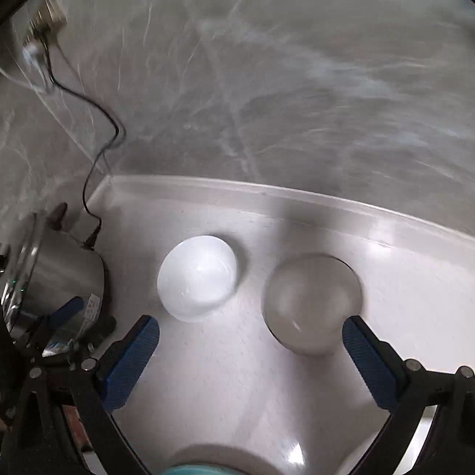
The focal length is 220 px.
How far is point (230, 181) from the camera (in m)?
0.317
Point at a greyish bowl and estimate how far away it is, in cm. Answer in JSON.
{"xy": [313, 305], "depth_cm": 23.5}
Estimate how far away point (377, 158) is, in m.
0.176
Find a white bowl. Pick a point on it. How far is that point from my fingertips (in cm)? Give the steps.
Where the fingertips would meet: pixel (252, 314), depth ≈ 12.9 cm
White bowl: pixel (198, 277), depth ≈ 34.4 cm
Forward = object depth − fingertip depth = 34.4 − 12.9 = 21.5 cm
Right of the fingertips ≈ -8.3 cm
Down from the fingertips ≈ 0.3 cm
Total distance = √(forward² + right² + down²) = √(21.5² + (-8.3)² + 0.3²) = 23.0 cm
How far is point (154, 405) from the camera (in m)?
0.263
